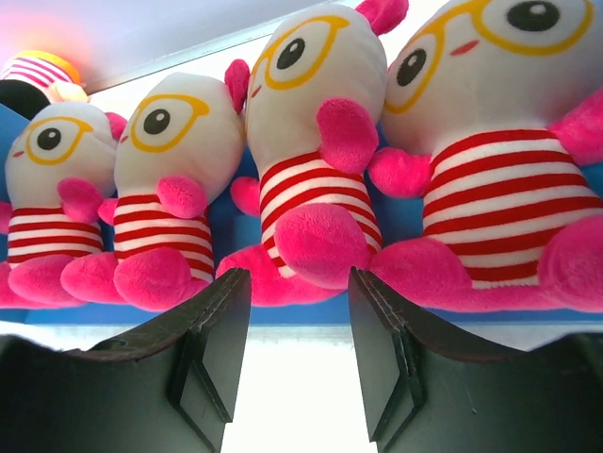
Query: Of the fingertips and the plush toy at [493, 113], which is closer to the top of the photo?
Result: The plush toy at [493, 113] is closer to the top edge than the fingertips.
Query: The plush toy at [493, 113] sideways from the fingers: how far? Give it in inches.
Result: Probably 3.7 in right.
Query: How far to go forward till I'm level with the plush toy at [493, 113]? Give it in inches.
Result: Around 2.8 in forward.
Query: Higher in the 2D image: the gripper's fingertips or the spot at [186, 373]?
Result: The gripper's fingertips are higher in the 2D image.
